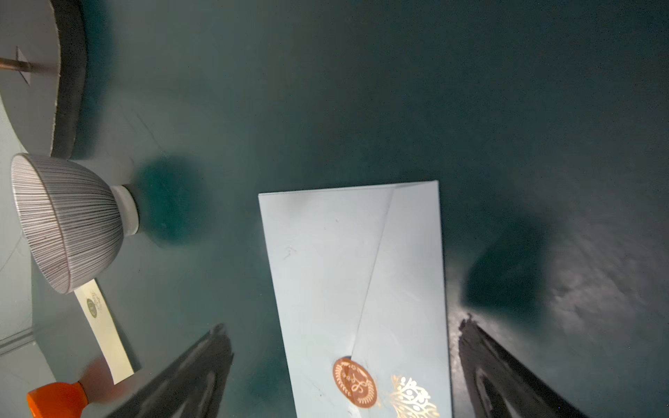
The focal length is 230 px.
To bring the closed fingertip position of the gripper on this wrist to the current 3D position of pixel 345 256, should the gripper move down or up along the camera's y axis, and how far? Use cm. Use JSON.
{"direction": "up", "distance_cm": 2.4}

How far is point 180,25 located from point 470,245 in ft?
0.71

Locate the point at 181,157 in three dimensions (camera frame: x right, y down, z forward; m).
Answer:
(-0.126, -0.035, 0.185)

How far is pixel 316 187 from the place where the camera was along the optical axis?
0.431 feet

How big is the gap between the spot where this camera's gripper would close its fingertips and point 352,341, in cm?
5.1

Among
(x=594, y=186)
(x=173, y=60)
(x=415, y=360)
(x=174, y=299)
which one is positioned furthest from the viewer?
(x=174, y=299)

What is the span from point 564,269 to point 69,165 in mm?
323

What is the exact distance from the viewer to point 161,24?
0.549 ft

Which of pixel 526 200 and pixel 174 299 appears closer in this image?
pixel 526 200

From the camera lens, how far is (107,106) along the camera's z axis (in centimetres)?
21.9

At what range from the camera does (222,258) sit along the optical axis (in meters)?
0.18

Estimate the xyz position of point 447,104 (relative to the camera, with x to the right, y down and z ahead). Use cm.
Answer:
(4.3, -3.8, 9.5)

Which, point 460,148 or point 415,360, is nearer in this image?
point 460,148

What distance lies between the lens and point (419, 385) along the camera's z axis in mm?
123

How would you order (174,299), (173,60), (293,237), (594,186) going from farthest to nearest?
1. (174,299)
2. (173,60)
3. (293,237)
4. (594,186)

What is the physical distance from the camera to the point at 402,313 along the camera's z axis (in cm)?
12.0

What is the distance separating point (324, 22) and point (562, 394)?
182 millimetres

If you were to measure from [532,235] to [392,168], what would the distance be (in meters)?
0.06

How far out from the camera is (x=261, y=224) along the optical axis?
0.16 metres

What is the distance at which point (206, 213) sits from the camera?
0.18 meters

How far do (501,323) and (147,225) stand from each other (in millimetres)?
292

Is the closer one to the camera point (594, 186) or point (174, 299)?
point (594, 186)

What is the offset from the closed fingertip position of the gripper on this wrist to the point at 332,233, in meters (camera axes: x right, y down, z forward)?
(-0.005, -0.036, 0.037)

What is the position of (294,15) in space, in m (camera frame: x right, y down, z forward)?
(-0.023, -0.090, 0.119)

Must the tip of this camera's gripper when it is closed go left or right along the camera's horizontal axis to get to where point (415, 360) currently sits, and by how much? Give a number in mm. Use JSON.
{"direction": "right", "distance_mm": 38}

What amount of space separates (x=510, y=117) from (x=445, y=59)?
32 mm

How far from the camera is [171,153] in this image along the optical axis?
19.0 cm
